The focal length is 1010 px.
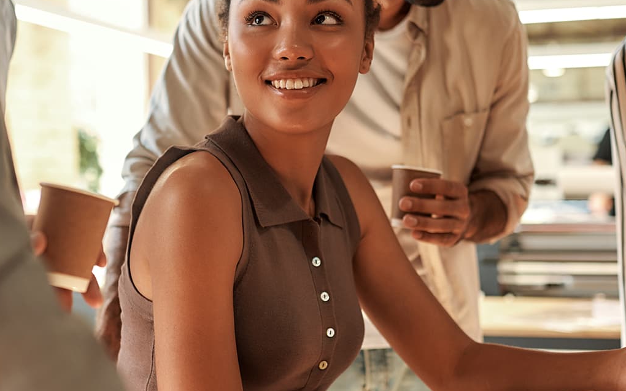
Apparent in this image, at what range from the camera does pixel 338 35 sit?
5.14ft

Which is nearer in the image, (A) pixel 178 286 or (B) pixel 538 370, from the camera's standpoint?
(A) pixel 178 286

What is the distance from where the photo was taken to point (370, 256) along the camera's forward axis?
1.71 metres

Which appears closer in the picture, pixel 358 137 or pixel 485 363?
pixel 485 363

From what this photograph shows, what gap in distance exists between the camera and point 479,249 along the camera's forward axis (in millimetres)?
4469

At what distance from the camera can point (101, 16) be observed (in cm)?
1014

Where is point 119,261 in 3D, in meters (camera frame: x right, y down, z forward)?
(-0.36, 0.12, 1.86)

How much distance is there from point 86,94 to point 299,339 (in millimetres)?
9008

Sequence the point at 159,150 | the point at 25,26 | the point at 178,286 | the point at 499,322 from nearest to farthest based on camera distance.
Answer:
1. the point at 178,286
2. the point at 159,150
3. the point at 499,322
4. the point at 25,26

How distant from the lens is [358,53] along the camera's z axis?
162 centimetres

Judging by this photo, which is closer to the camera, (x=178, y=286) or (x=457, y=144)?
(x=178, y=286)

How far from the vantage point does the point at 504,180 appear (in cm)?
244

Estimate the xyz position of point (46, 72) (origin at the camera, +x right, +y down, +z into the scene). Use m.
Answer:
(-2.28, -1.06, 8.49)

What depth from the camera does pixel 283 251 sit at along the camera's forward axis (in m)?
1.43

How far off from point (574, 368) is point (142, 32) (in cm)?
183

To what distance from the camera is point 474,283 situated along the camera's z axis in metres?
2.46

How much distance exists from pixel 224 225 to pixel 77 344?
0.78m

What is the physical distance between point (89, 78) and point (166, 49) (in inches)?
283

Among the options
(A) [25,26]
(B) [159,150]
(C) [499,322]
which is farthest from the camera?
(A) [25,26]

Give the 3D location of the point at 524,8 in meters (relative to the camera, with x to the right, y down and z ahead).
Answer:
(0.64, -0.56, 3.04)

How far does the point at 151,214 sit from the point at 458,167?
3.89 ft

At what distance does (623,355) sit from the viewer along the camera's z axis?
4.80ft

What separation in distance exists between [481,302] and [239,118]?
2.75 m
